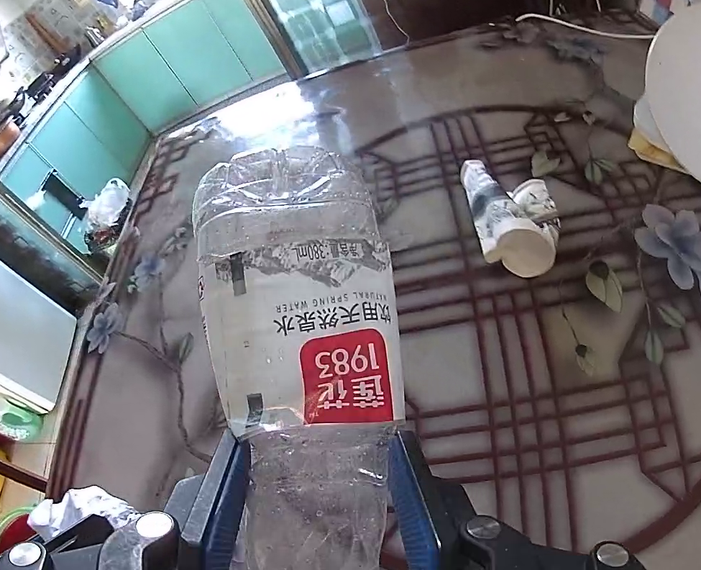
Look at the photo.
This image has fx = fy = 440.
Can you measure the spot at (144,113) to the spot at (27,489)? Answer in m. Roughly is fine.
2.33 metres.
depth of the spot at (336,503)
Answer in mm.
110 millimetres.
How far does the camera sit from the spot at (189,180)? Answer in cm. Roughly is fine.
56 centimetres.
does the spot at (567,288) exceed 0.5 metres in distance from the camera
No.
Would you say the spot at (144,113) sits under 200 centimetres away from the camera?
No.
